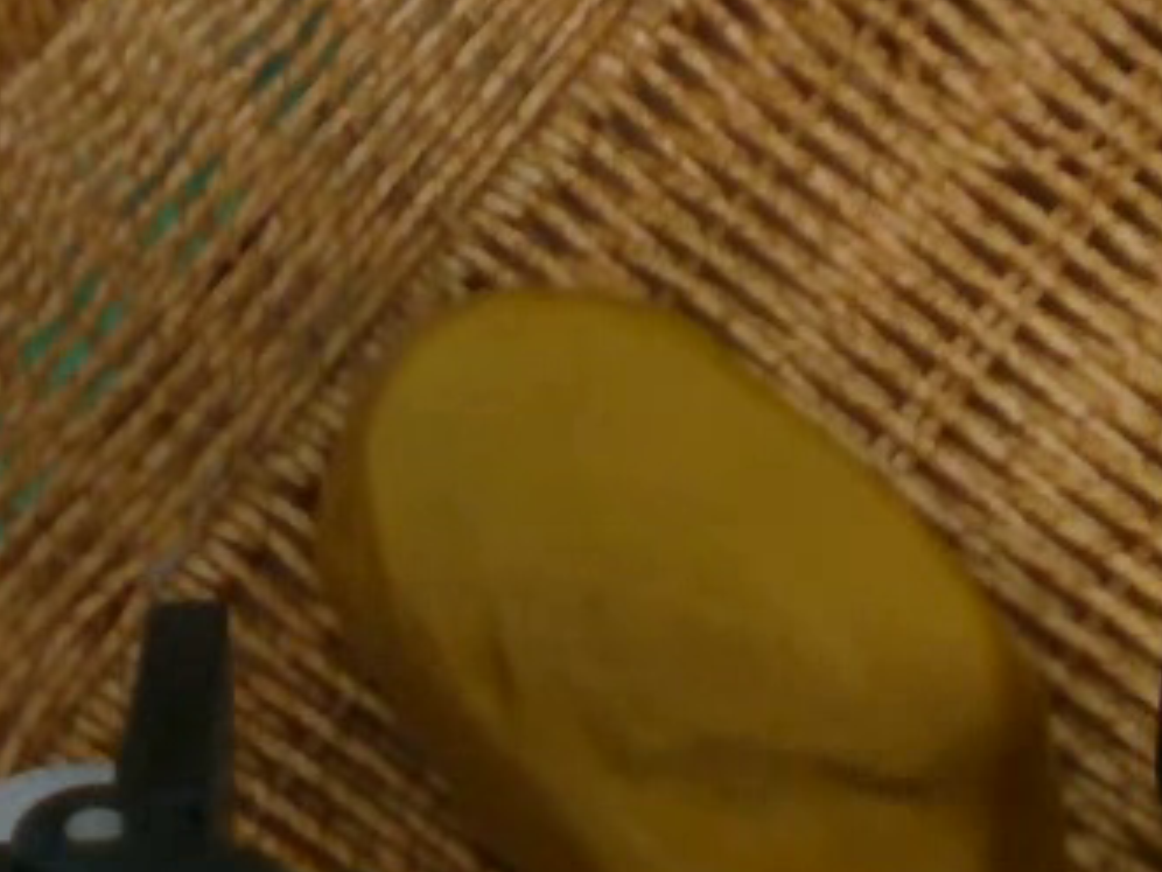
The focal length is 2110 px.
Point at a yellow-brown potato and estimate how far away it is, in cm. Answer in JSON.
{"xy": [708, 677], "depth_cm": 20.1}
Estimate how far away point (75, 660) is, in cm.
24.8
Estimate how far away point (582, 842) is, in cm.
20.0
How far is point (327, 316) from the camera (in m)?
0.256
